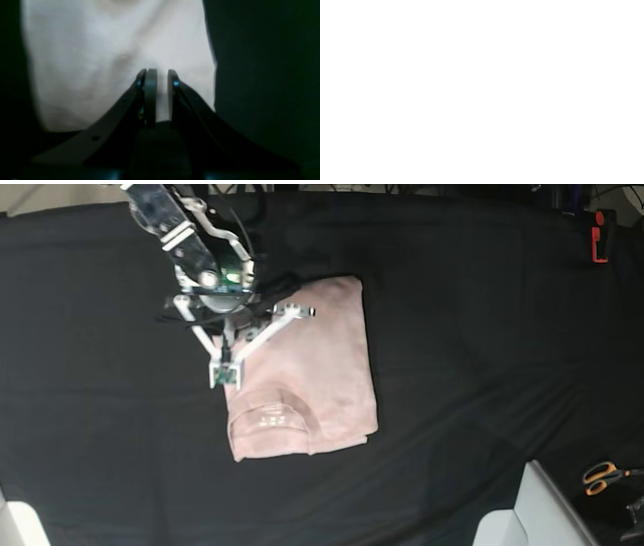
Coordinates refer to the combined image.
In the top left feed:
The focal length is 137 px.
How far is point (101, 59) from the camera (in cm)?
16.6
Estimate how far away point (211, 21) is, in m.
0.151
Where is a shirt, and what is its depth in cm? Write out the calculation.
Pixel: (87, 62)
Edges: (29, 66), (213, 57)
Size in pixels = √((213 − 29)² + (66 − 57)²) = 184 px
Real size ≈ 23.0 cm
Depth = focal length × real size ÷ size in pixels = 137 × 23.0 ÷ 184 = 17.1 cm
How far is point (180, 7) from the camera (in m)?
0.152
